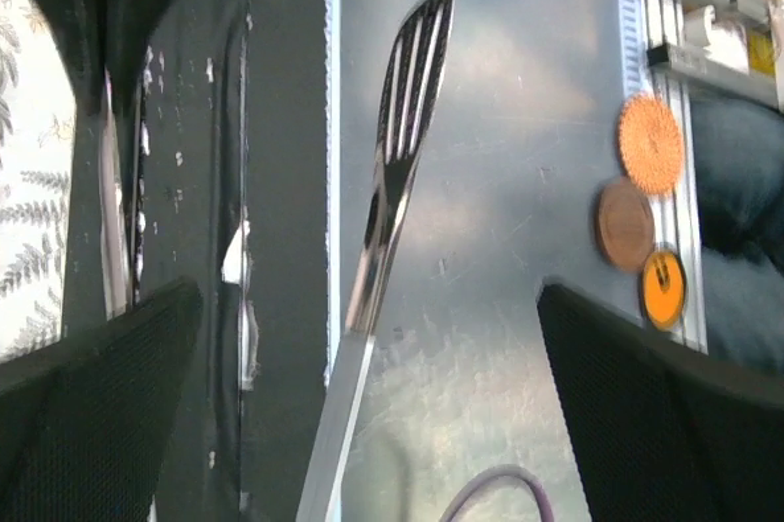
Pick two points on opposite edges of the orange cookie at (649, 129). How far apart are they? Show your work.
Physical size ≈ 10.9 cm
Opposite edges: (647, 92), (655, 195)
Size in the image = √((655 - 647)² + (195 - 92)²) = 103 px
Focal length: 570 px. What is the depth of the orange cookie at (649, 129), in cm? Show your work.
Distance = focal length · physical size / size in the image = 570 · 10.9 / 103 = 60.3 cm
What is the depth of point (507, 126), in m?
0.485
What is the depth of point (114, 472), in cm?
9.9
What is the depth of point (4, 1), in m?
0.298
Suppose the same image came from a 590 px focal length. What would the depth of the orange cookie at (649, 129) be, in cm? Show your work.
Distance = focal length · physical size / size in the image = 590 · 10.9 / 103 = 62.4 cm
